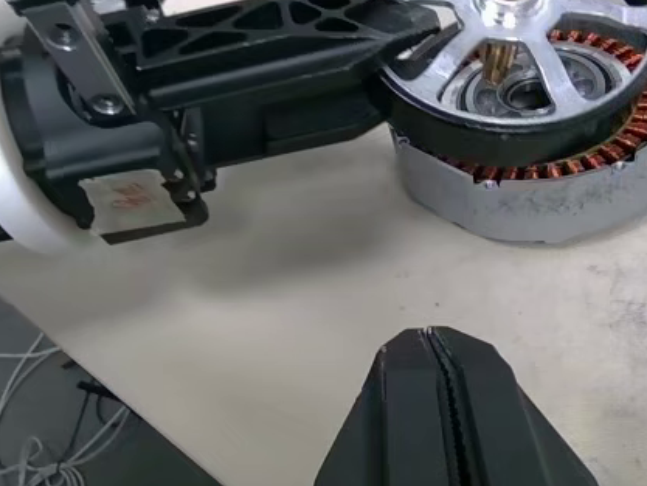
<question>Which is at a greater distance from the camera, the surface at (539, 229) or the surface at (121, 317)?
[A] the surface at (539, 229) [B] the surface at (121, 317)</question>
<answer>[B] the surface at (121, 317)</answer>
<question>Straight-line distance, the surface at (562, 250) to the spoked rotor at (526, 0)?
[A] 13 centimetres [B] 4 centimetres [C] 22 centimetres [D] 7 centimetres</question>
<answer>[D] 7 centimetres</answer>
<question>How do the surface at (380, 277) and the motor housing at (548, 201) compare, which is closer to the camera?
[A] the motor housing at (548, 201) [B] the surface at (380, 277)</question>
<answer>[A] the motor housing at (548, 201)</answer>
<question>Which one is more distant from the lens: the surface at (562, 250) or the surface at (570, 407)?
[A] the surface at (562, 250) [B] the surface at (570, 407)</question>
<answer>[A] the surface at (562, 250)</answer>
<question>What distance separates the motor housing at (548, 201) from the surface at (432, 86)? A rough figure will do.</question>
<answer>5 centimetres</answer>
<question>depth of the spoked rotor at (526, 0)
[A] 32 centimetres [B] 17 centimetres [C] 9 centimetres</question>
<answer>[B] 17 centimetres</answer>
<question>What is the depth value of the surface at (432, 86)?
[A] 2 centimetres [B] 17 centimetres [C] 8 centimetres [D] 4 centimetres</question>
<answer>[B] 17 centimetres</answer>
